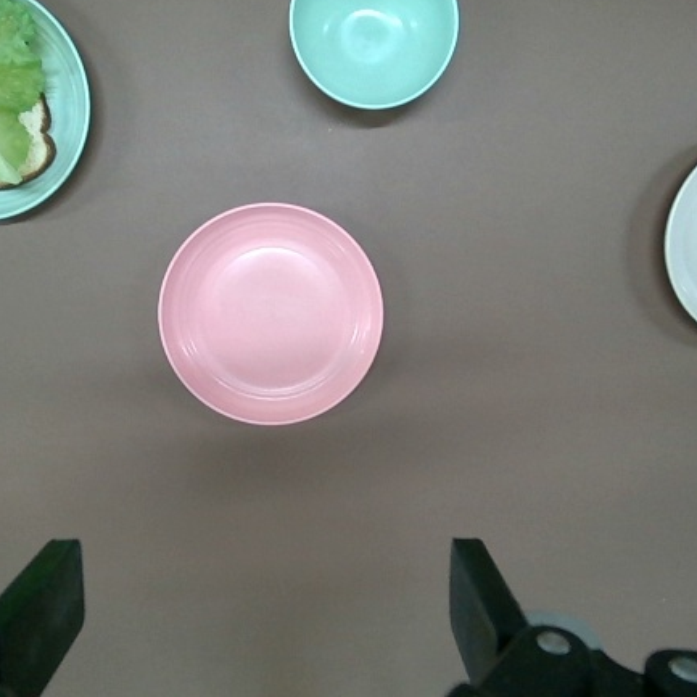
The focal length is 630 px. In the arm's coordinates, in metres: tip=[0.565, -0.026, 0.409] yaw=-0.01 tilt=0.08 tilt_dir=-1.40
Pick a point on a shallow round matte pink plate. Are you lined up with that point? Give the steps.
Shallow round matte pink plate: at (272, 293)
Where the gripper would land: (290, 311)
Gap right in the image ≈ -0.015 m
Gap up in the image ≈ 0.017 m
Image right, in the arm's axes = (cos(yaw), sin(yaw)) = (cos(-0.01), sin(-0.01)) = (1.000, -0.010)
Image up, in the arm's axes = (-sin(yaw), cos(yaw)) = (0.010, 1.000)
Move = gap right × image right + gap up × image up = -0.015 × (1.000, -0.010) + 0.017 × (0.010, 1.000) = (-0.015, 0.017) m
Target = tip + move = (0.565, -0.026) + (-0.015, 0.017) = (0.550, -0.009) m
Distance to move = √((-0.015)² + 0.017²) = 0.023 m
Lined up (within 0.02 m)? 0.023 ≥ 0.02, so no
